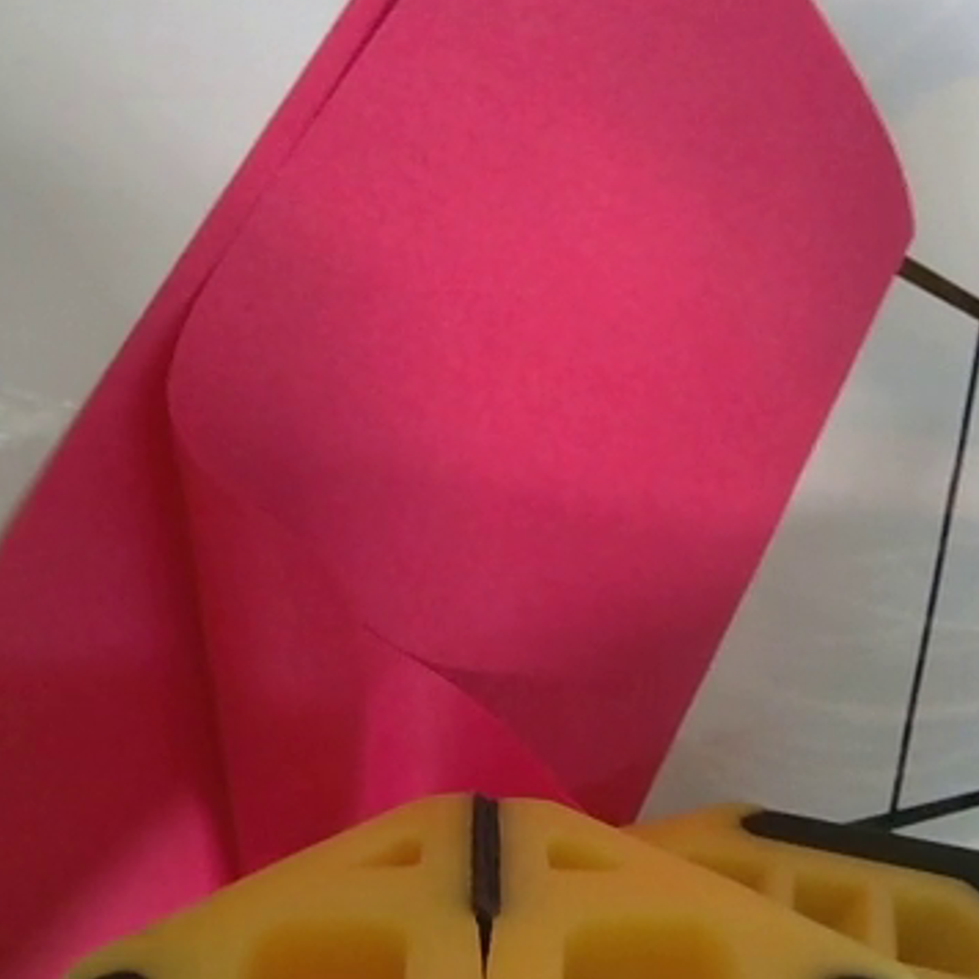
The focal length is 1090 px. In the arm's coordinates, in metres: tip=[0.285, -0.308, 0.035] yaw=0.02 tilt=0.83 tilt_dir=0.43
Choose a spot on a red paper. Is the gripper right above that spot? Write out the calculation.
Red paper: at (405, 512)
Where the gripper would land: (336, 776)
Gap right in the image ≈ 0.010 m
Gap up in the image ≈ 0.025 m
Image right, in the arm's axes = (cos(yaw), sin(yaw)) = (cos(0.02), sin(0.02)) = (1.000, 0.020)
Image up, in the arm's axes = (-sin(yaw), cos(yaw)) = (-0.020, 1.000)
Move = gap right × image right + gap up × image up = 0.010 × (1.000, 0.020) + 0.025 × (-0.020, 1.000) = (0.009, 0.025) m
New position = tip + move = (0.285, -0.308) + (0.009, 0.025) = (0.294, -0.283) m
Length of the move = √(0.009² + 0.025²) = 0.027 m
Lined up (within 0.02 m)? 0.027 ≥ 0.02, so no
